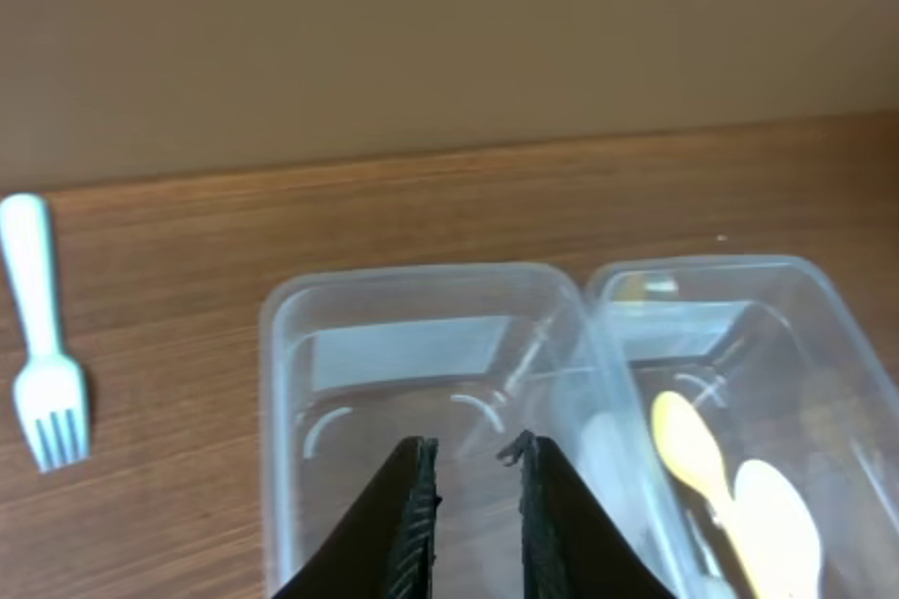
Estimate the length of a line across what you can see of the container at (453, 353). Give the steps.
Real span ≈ 14.3 cm
Edges: (264, 436), (645, 427)
Span in pixels = √((645 - 264)² + (436 - 427)²) = 381 px
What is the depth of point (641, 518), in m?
0.25
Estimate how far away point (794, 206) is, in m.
0.51
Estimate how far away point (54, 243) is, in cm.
35.6
